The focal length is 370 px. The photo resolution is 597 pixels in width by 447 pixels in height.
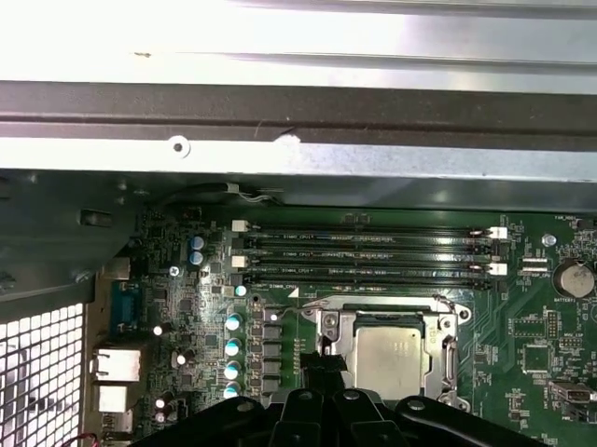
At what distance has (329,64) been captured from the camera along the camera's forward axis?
0.829 feet

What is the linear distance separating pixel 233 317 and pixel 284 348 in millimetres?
37

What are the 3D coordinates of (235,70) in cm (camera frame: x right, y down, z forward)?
(-4.4, -11.0, 25.4)

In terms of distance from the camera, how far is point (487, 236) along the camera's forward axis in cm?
21.1

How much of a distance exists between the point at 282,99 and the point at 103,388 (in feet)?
0.627

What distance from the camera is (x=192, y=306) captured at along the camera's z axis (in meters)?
0.224

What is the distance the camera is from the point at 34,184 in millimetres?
110

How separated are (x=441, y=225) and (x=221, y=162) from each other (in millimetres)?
179

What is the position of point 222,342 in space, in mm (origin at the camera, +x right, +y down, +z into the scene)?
(-46, 69, 223)

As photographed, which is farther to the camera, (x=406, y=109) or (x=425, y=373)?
(x=425, y=373)

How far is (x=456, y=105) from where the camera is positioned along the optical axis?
2.99 inches

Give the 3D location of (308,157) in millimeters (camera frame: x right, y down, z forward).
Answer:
(2, -15, 78)

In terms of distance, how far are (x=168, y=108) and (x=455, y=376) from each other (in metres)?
0.216

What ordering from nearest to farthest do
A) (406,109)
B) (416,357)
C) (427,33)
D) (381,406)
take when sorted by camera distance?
(406,109) → (381,406) → (416,357) → (427,33)

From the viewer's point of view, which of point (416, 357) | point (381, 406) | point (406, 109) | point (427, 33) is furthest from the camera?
point (427, 33)

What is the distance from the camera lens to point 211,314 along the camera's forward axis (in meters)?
0.224

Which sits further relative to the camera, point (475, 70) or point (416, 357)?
point (475, 70)

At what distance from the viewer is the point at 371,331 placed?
0.215 meters

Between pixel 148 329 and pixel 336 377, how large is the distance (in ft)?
0.460

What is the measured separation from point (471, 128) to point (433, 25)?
219 mm

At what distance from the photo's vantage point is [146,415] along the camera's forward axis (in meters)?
0.220

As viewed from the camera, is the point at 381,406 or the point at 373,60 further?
the point at 373,60

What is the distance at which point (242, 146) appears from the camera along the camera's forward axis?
7.8cm
